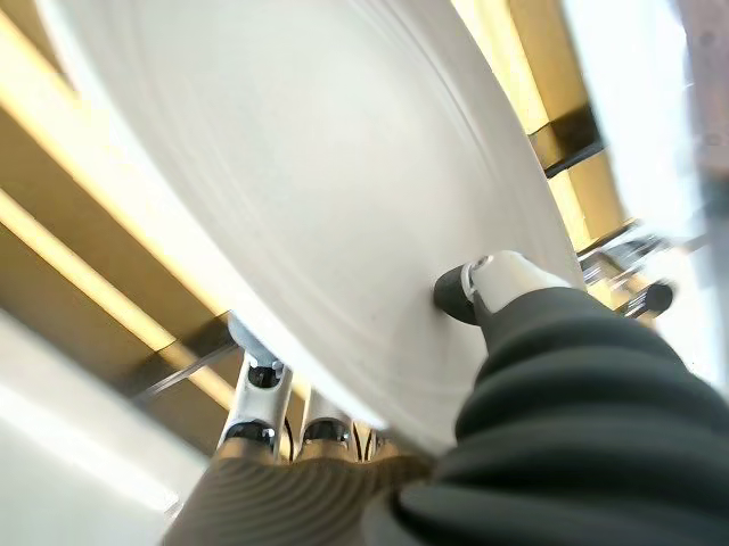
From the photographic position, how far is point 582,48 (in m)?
0.306

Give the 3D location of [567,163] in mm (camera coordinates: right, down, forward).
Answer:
(218, -123, 371)

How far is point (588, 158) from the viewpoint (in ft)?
1.202

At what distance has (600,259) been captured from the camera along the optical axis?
419 mm

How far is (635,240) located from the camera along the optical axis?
0.394 meters

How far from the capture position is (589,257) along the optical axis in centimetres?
42.2

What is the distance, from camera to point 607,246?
41.3cm

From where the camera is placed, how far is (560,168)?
1.222ft

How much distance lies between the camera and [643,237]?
1.250 feet
